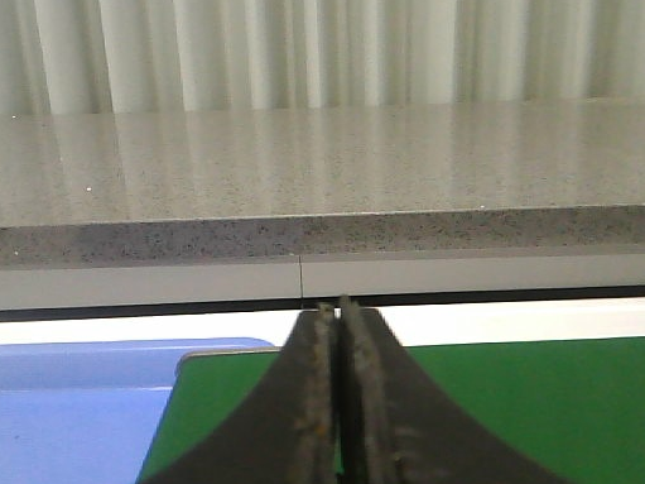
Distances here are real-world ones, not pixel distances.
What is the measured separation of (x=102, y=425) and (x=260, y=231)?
0.679ft

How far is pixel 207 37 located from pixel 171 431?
2.853ft

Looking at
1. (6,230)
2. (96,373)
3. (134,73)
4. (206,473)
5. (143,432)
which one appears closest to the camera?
(206,473)

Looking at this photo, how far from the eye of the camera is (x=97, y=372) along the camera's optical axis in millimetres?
494

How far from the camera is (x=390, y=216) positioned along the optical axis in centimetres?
56.3

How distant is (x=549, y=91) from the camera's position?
105.4cm

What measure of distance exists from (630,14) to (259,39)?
617 millimetres

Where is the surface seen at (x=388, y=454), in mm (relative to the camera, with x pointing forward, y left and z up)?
(72, -8, -24)

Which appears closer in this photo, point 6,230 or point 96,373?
point 96,373

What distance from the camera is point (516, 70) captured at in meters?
1.032

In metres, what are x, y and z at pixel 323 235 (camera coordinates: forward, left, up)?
(0.574, -0.001, 0.006)

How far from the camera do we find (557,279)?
1.960 feet

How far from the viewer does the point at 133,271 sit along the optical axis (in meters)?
0.594

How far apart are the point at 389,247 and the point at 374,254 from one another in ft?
0.054

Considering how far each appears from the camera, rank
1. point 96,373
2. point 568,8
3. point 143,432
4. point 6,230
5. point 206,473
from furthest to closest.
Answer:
point 568,8 > point 6,230 > point 96,373 > point 143,432 > point 206,473

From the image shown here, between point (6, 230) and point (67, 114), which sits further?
point (67, 114)

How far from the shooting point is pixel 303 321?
0.111 meters

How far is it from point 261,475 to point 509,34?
1.064 m

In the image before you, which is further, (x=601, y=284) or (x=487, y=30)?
(x=487, y=30)

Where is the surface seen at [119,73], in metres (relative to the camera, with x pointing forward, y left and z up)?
(1.087, 0.357, 0.296)

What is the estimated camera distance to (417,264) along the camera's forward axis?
59.0cm

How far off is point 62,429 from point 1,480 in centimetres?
5.3

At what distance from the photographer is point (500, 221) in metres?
0.564
